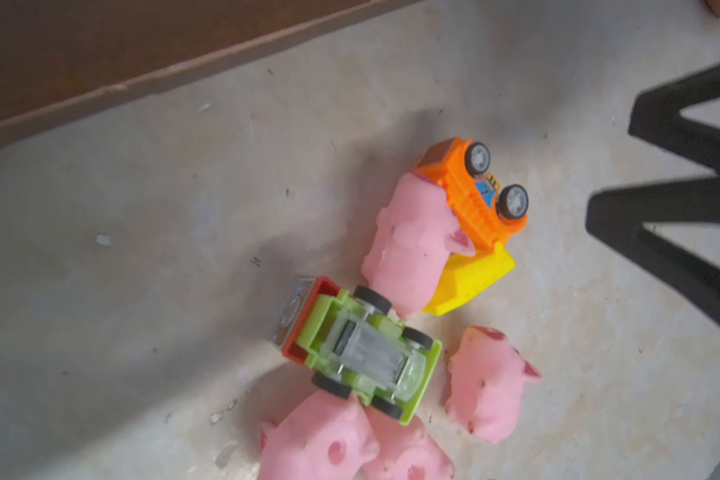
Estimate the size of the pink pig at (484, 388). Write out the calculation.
Actual size ≈ 3.7 cm
Endpoints: (465, 427), (508, 342)
Apparent size = √((508 - 465)² + (427 - 342)²) = 95 px
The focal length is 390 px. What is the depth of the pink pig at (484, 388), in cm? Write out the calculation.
Distance = focal length × actual size / apparent size = 390 × 3.7 / 95 = 15.2 cm
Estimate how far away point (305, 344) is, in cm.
11.8
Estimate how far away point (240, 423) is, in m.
0.137
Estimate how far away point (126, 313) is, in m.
0.119
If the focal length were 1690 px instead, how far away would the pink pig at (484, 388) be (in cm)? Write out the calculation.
Distance = focal length × actual size / apparent size = 1690 × 3.7 / 95 = 65.8 cm
